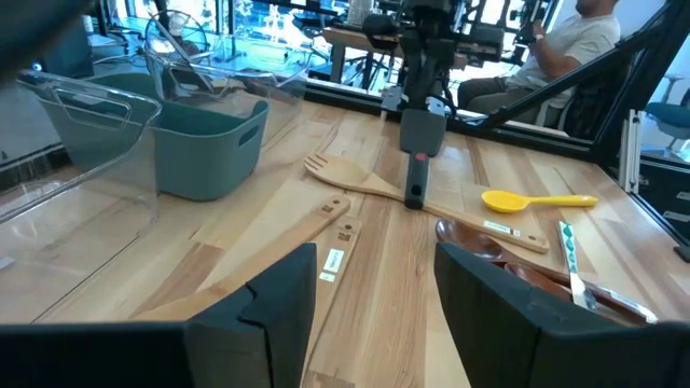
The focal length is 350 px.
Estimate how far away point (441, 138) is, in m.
0.577
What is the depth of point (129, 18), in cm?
374.4
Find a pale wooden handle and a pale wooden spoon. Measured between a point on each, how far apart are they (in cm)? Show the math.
Pale wooden handle: at (535, 243), depth ≈ 38.5 cm
Pale wooden spoon: at (336, 170), depth ≈ 46.6 cm
Difference across the image ≈ 23.8 cm
Depth difference = 46.6 - 38.5 = 8.1 cm
Total distance = √(difference across the image² + depth difference²) = √(23.8² + 8.1²) = 25.1 cm
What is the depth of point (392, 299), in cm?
28.9
